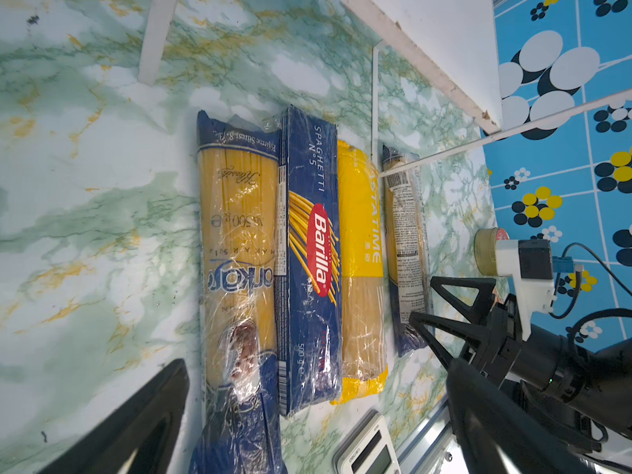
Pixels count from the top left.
Prompt: The spot at pixel (584, 26) — depth?
Response: 524 mm.

Prompt: What's the extra depth of the spot at pixel (79, 416) beyond the spot at pixel (475, 408)?
Response: 98 mm.

Prompt: Range to the spot at pixel (418, 368)?
Response: 407 mm.

Prompt: For the log: distance between the spot at pixel (475, 408) and the spot at pixel (88, 51)?
Response: 300 mm.

Prompt: Estimate depth: the spot at pixel (526, 326).
Response: 275 mm.

Prompt: What's the depth of the spot at pixel (88, 51) in this frame?
Response: 190 mm.

Prompt: How far back from the lens is the spot at pixel (373, 140)?
Response: 384 mm.

Prompt: The spot at pixel (526, 326) to the spot at pixel (373, 140), how far?
Response: 277 mm.

